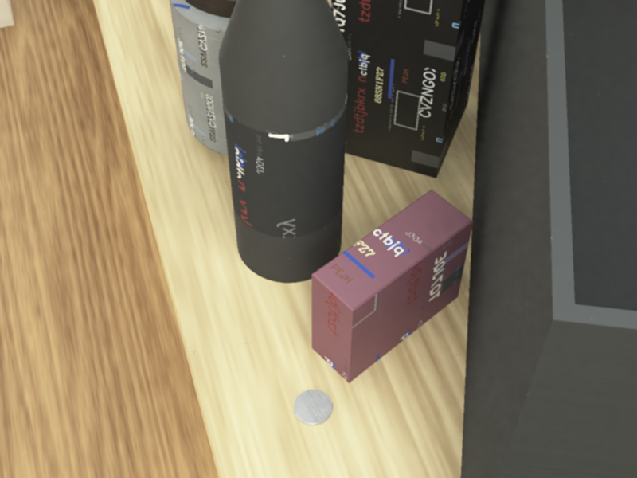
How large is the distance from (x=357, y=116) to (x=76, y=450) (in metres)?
0.784

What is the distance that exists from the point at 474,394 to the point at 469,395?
0.076ft

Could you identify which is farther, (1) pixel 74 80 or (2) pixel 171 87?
(1) pixel 74 80

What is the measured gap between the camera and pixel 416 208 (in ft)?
1.560

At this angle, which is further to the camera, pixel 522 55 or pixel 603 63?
pixel 603 63

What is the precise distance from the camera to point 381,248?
1.506 ft

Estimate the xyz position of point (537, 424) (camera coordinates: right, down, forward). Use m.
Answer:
(0.067, 0.056, 0.289)

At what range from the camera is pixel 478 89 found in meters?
0.628

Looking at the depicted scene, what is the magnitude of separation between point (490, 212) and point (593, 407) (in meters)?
0.185

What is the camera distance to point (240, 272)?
1.746 feet

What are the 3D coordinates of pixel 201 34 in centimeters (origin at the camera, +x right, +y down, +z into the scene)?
(-6.3, -11.0, 51.4)

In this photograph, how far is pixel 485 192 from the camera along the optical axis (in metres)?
0.490

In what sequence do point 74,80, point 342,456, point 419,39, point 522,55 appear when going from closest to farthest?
1. point 522,55
2. point 342,456
3. point 419,39
4. point 74,80

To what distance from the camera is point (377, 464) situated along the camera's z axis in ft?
1.507

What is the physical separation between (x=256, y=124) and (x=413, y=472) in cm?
18.1

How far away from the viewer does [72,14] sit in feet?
5.706

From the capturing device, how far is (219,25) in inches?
19.91

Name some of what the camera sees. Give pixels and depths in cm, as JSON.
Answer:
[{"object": "box", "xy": [388, 284], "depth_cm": 44.7}]
